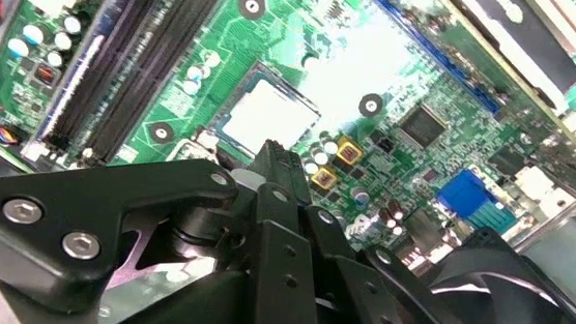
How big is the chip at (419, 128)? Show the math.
True size ~ 1.6 cm
Edges: (410, 138), (433, 115)
Size in the image = sqrt((433 - 410)**2 + (138 - 115)**2) = 33 px
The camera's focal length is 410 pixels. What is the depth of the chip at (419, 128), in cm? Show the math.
Distance = focal length * true size / size in the image = 410 * 1.6 / 33 = 19.9 cm
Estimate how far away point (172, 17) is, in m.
0.179
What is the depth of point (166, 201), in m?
0.096
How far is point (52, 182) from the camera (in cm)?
8.1
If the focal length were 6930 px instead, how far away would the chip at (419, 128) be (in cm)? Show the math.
Distance = focal length * true size / size in the image = 6930 * 1.6 / 33 = 336.0 cm
